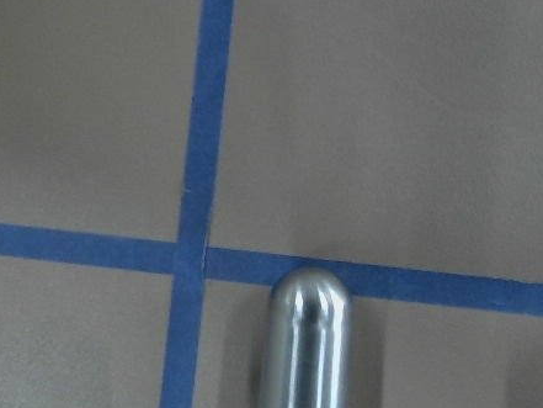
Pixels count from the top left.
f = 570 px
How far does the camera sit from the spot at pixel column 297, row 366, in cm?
Around 16.2 centimeters

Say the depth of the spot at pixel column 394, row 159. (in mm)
Around 174 millimeters

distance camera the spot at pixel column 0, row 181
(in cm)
Around 18.0 centimeters

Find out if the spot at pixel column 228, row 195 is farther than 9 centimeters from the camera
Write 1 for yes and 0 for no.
1

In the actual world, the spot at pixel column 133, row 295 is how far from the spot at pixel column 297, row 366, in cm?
Around 5.5 centimeters

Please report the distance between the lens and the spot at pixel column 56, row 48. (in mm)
Around 177 millimeters

